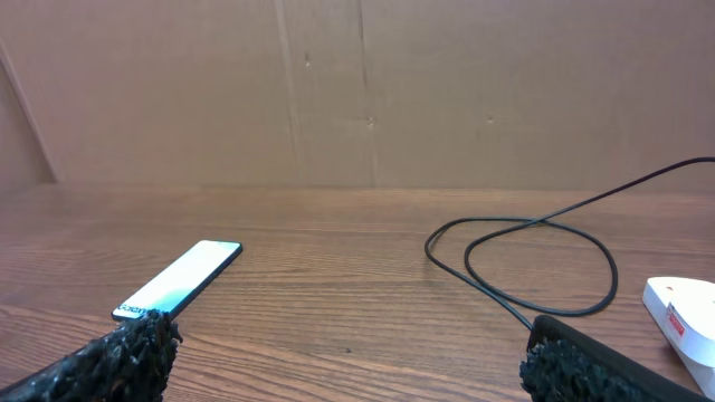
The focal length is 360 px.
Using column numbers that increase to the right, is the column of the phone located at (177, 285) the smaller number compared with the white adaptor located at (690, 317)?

yes

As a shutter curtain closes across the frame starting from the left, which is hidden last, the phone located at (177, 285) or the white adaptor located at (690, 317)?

the white adaptor

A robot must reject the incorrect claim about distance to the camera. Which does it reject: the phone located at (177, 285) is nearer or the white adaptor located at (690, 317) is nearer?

the phone is nearer

